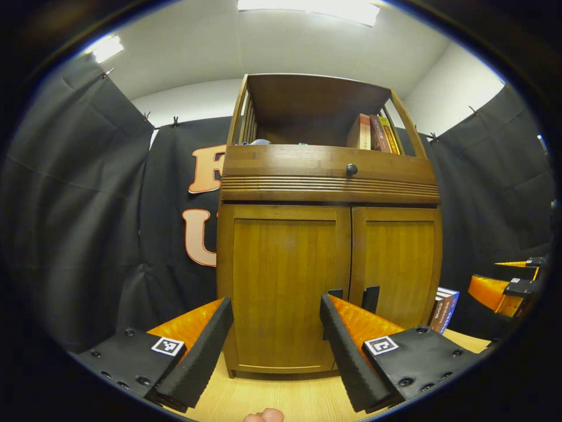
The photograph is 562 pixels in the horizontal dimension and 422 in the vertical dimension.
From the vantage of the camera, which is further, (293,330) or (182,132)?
(182,132)

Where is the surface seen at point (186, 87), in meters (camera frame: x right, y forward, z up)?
(-1.076, 1.507, 1.645)

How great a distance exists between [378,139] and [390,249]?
438mm

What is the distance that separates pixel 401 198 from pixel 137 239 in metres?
1.07

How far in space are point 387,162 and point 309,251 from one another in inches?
12.13

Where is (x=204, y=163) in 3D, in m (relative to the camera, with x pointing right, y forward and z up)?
(-0.401, 0.900, 0.288)

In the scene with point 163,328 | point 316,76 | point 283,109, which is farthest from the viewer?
point 283,109

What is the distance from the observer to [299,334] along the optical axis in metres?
0.33

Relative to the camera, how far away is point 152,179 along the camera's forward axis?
0.84 meters

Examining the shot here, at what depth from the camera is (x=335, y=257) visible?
1.173 feet

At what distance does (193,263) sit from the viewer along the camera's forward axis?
0.85m

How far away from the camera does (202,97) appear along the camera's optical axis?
147.0 centimetres

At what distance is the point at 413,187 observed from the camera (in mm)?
374

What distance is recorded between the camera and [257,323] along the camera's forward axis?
0.33m

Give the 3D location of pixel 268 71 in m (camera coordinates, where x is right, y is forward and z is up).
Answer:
(-0.121, 1.621, 1.860)

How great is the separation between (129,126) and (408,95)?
2738mm

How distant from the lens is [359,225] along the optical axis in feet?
1.22

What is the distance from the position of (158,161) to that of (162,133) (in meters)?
0.26

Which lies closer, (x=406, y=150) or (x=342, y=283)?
(x=342, y=283)

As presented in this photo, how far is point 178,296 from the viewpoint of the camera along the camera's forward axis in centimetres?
83.5

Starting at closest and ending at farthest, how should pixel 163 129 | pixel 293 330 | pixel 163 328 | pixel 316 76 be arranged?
pixel 163 328, pixel 293 330, pixel 316 76, pixel 163 129

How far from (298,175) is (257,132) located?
1.955 ft

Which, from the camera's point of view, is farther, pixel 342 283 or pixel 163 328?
pixel 342 283
